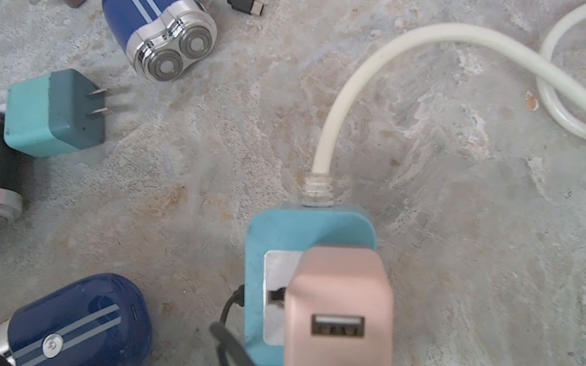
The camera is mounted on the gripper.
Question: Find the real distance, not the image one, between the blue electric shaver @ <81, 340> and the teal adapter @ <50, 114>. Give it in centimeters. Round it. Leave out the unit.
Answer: 13

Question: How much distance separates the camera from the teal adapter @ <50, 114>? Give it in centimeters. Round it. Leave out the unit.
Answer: 22

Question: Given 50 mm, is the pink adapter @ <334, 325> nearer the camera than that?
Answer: no

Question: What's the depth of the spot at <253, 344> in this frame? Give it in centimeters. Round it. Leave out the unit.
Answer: 13

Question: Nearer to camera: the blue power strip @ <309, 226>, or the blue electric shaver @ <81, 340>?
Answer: blue power strip

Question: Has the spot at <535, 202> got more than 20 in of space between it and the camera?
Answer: no

